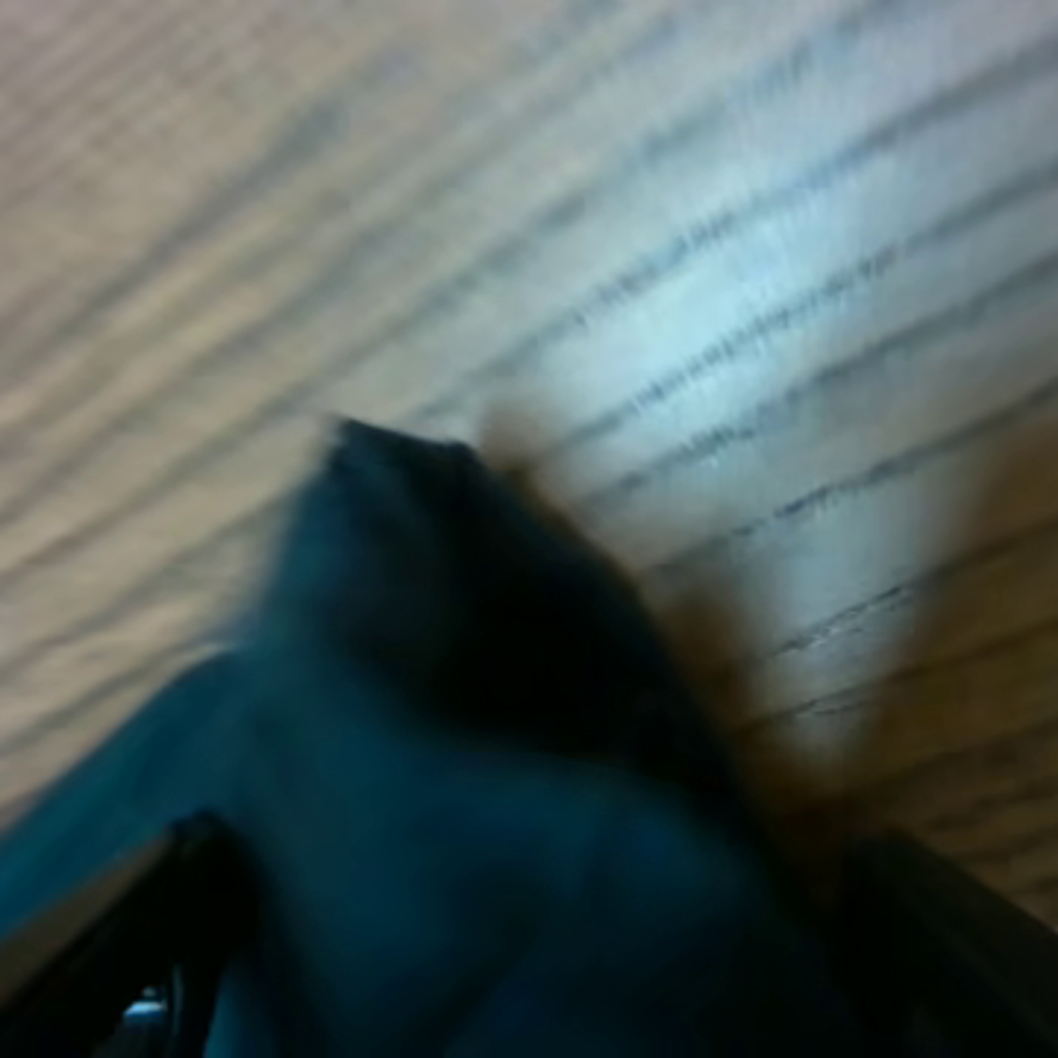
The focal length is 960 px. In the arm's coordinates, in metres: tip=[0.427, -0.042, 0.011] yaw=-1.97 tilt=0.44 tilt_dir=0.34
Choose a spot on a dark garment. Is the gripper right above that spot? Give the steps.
Dark garment: pixel (521, 906)
Spot straight below the gripper: (527, 875)
Offset right in the image: about -0.001 m
Offset up in the image: about -0.004 m
Image right, in the arm's axes = (cos(yaw), sin(yaw)) = (cos(-1.97), sin(-1.97)) = (-0.389, -0.921)
Image up, in the arm's axes = (-sin(yaw), cos(yaw)) = (0.921, -0.389)
Move = offset right * image right + offset up * image up = -0.001 * (-0.389, -0.921) + (-0.004) * (0.921, -0.389) = (-0.003, 0.002) m
Target = tip + move = (0.427, -0.042) + (-0.003, 0.002) = (0.424, -0.040) m
Length of the move = sqrt((-0.003)^2 + 0.002^2) = 0.004 m
Lined up (within 0.02 m)? 0.004 < 0.02, so yes
